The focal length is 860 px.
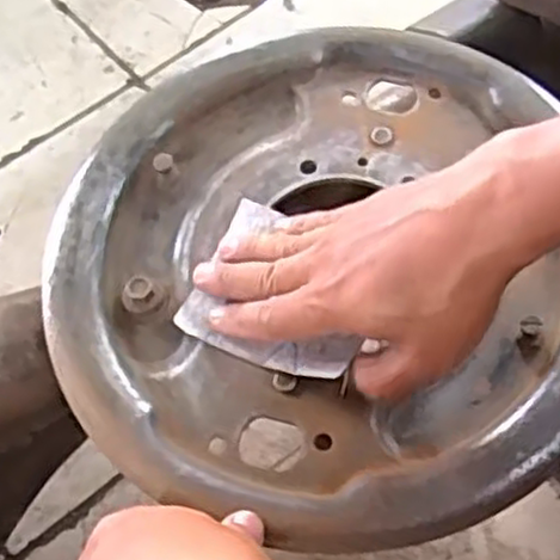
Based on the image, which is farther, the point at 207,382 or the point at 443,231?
the point at 207,382

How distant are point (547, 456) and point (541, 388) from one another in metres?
0.03

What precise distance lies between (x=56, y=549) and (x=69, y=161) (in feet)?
1.40

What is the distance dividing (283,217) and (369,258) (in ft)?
0.36

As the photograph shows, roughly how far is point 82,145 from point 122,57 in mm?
130

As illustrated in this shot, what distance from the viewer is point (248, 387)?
1.380 ft

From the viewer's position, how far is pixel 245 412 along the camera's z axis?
1.363 feet

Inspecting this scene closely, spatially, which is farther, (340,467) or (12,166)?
(12,166)

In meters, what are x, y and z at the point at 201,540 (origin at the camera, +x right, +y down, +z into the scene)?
(-0.026, 0.085, 0.282)

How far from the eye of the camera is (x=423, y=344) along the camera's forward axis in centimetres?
35.0

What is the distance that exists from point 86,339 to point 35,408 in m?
0.07

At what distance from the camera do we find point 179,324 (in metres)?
0.43

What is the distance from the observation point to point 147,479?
0.39m

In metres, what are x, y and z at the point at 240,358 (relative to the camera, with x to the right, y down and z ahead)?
(-0.019, 0.039, 0.428)

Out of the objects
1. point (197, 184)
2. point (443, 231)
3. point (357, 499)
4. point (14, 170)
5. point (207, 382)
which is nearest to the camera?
point (443, 231)

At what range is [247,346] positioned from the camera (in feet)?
1.40

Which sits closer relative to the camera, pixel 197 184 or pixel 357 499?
pixel 357 499

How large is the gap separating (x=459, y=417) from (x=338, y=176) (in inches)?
5.94

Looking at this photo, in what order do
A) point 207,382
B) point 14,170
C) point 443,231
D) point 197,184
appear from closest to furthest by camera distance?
point 443,231
point 207,382
point 197,184
point 14,170

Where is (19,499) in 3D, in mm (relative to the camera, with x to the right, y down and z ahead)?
(-145, 123, 487)

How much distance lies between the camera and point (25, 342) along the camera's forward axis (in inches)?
18.03

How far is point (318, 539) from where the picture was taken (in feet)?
1.22

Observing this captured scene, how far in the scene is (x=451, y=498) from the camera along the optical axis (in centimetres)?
37.5
